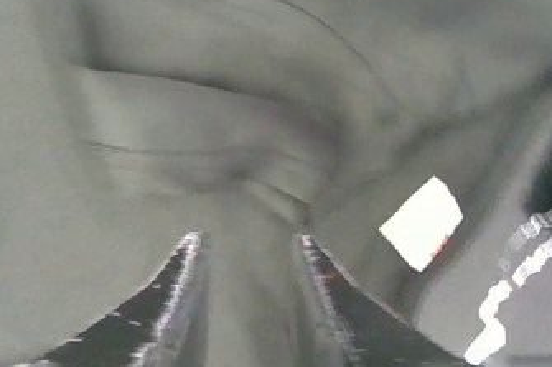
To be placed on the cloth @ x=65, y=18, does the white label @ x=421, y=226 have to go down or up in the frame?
up
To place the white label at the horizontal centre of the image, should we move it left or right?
left
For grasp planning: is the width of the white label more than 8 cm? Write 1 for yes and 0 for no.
0
